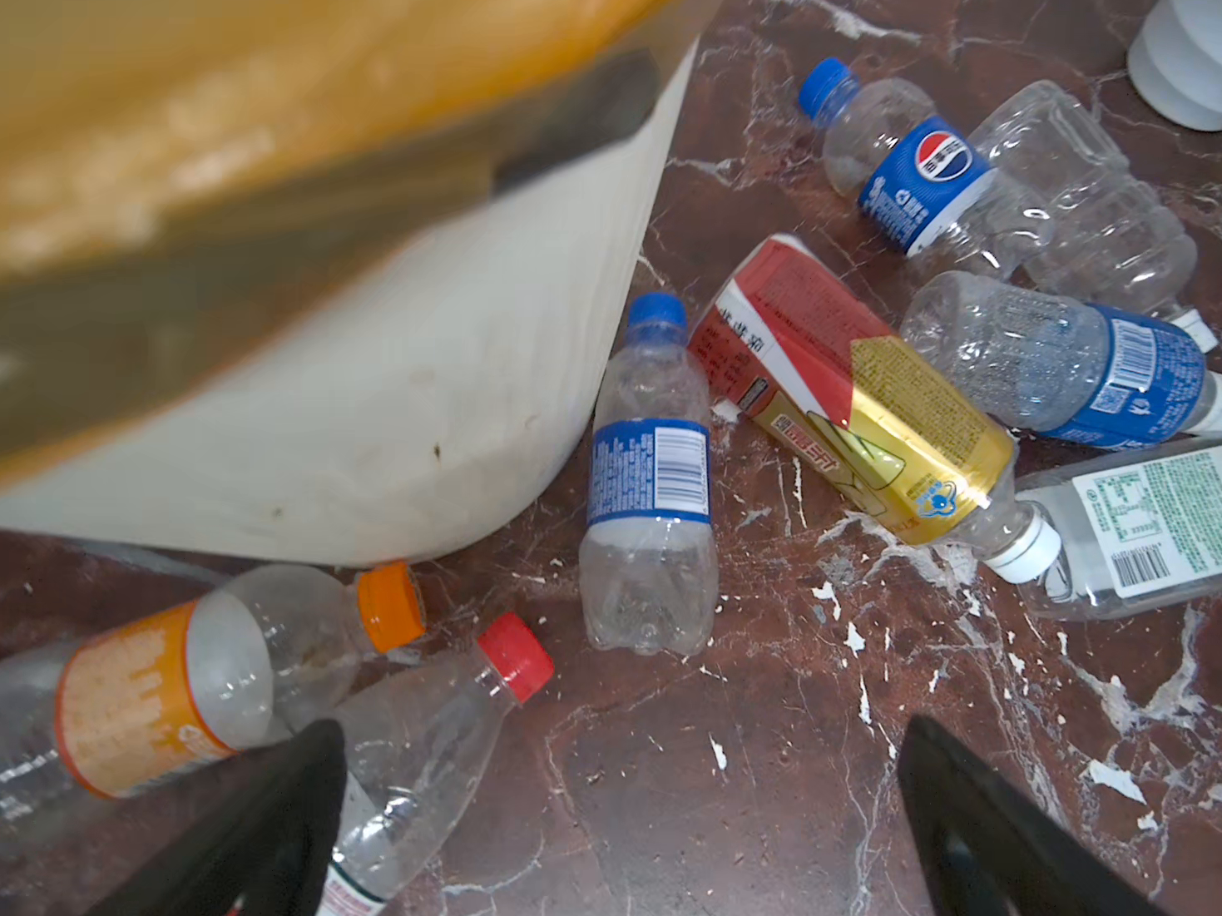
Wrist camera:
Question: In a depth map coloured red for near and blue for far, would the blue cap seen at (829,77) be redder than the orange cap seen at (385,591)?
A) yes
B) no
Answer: B)

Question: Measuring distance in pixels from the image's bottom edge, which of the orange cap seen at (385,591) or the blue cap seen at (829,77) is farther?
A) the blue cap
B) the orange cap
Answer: A)

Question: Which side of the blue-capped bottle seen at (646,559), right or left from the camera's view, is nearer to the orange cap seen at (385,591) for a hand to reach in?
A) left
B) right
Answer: A)

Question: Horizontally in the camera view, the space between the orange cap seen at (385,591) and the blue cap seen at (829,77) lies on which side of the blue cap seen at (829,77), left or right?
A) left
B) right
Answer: A)

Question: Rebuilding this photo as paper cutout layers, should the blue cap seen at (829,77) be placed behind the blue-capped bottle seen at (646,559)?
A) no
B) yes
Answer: B)

